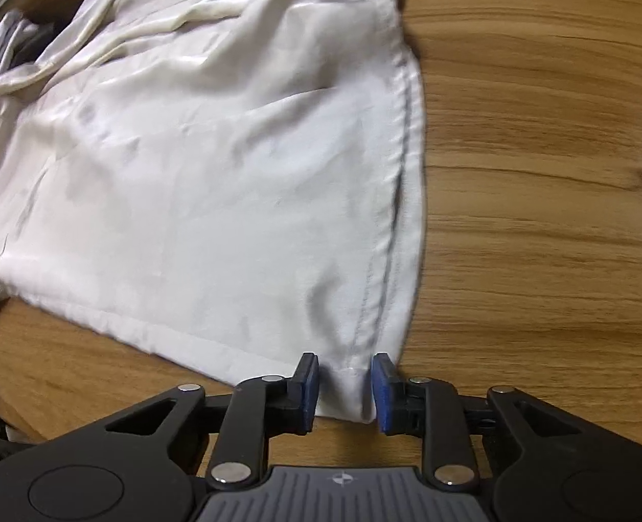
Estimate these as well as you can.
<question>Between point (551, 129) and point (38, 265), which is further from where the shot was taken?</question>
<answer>Of point (38, 265) and point (551, 129), the more remote from the camera is point (38, 265).</answer>
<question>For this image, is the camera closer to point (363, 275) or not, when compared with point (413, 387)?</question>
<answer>No</answer>
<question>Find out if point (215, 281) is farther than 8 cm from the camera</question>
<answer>Yes</answer>
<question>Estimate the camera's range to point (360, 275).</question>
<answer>The depth of point (360, 275) is 14.7 cm.</answer>
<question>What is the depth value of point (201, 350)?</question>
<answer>Measured from the camera, point (201, 350) is 16.1 cm away.</answer>
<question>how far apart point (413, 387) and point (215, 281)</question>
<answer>Measured point to point, point (413, 387) and point (215, 281) are 11.0 cm apart.</answer>
